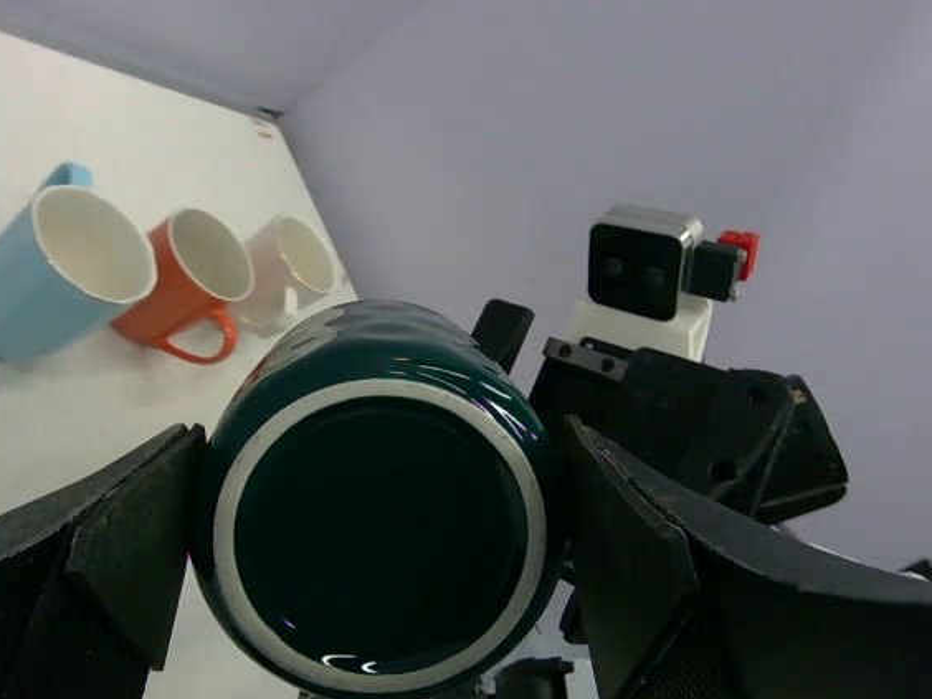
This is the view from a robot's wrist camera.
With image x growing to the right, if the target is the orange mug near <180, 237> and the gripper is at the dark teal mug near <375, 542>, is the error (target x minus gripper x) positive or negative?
negative
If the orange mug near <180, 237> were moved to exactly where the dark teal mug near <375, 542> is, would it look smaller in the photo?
no
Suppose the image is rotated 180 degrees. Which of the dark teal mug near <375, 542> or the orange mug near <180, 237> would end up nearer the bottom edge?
the orange mug
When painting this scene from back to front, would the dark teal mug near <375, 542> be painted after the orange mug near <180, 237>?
yes
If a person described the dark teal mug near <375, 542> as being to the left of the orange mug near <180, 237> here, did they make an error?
yes
